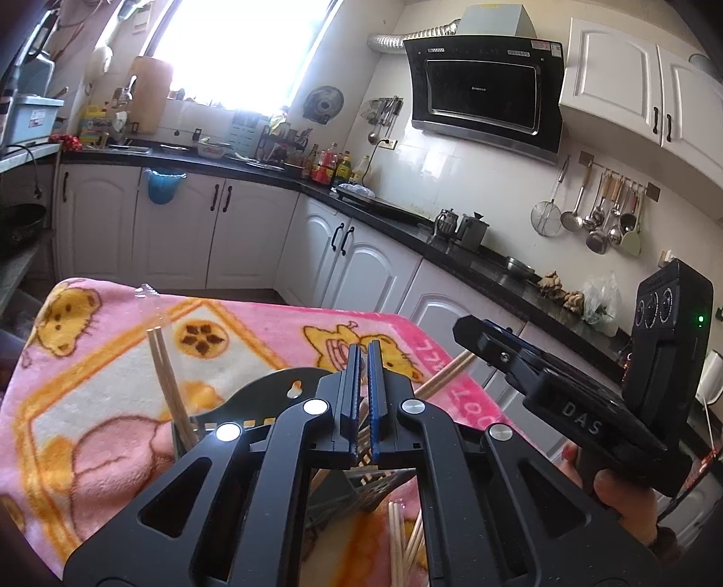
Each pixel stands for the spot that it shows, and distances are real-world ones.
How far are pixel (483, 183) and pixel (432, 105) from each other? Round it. 55 centimetres
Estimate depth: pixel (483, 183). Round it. 124 centimetres
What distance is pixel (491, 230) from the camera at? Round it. 123 centimetres
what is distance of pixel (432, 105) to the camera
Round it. 129 centimetres
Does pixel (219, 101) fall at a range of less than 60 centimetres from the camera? no
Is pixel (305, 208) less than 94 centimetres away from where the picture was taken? no
